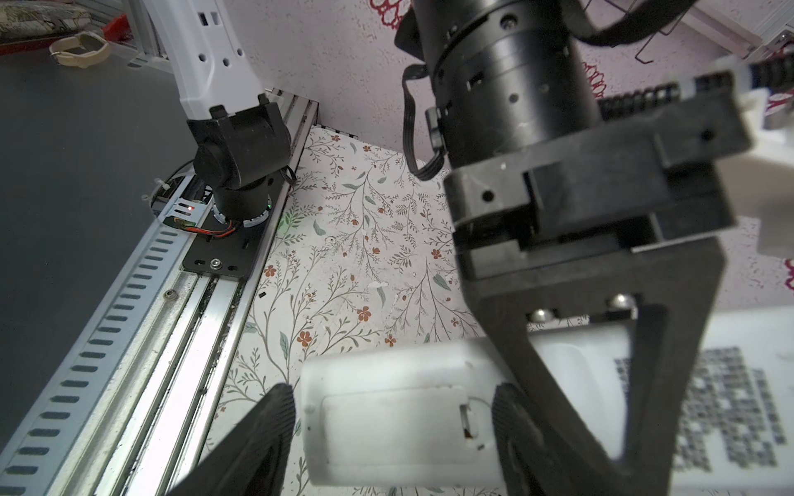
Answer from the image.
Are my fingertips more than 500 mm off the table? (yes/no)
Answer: No
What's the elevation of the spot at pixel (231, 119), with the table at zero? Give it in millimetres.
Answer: 147 mm
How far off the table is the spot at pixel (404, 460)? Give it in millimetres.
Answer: 209 mm
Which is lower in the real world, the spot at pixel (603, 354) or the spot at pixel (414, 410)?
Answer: The spot at pixel (414, 410)
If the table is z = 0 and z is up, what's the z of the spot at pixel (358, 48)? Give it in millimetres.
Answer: 121 mm
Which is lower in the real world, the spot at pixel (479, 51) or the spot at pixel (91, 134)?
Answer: The spot at pixel (91, 134)
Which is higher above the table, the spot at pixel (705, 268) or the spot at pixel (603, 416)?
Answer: The spot at pixel (705, 268)
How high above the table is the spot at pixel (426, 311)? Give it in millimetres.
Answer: 0 mm
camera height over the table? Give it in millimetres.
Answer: 330 mm
